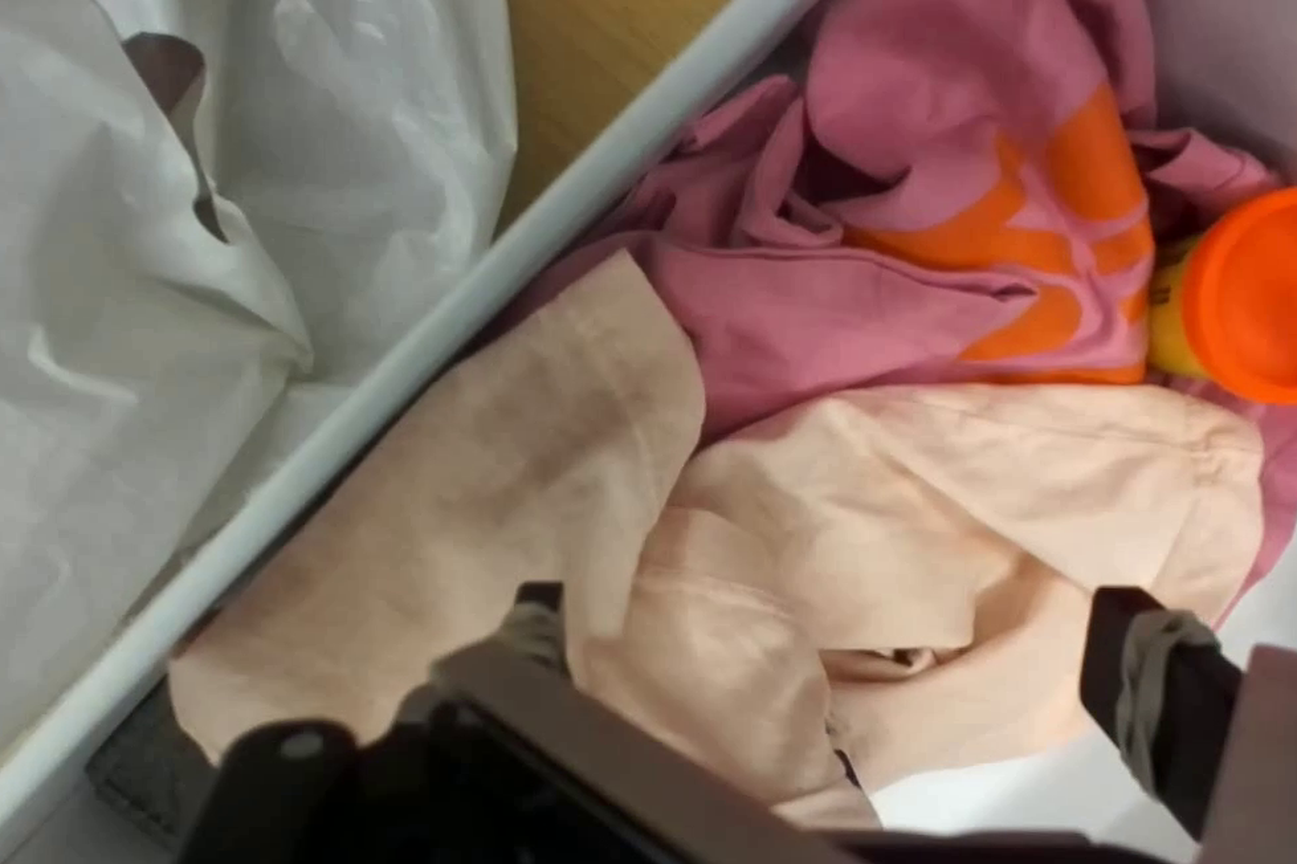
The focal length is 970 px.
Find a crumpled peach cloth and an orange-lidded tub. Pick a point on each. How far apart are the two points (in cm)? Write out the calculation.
Crumpled peach cloth: pixel (853, 516), depth ≈ 25.0 cm
Orange-lidded tub: pixel (1296, 293), depth ≈ 23.5 cm
Difference across the image ≈ 11.7 cm
Depth difference = 25.0 − 23.5 = 1.5 cm
Distance = √(difference across the image² + depth difference²) = √(11.7² + 1.5²) = 11.8 cm
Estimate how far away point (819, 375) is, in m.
0.251
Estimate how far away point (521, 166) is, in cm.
27.0
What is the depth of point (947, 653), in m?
0.269
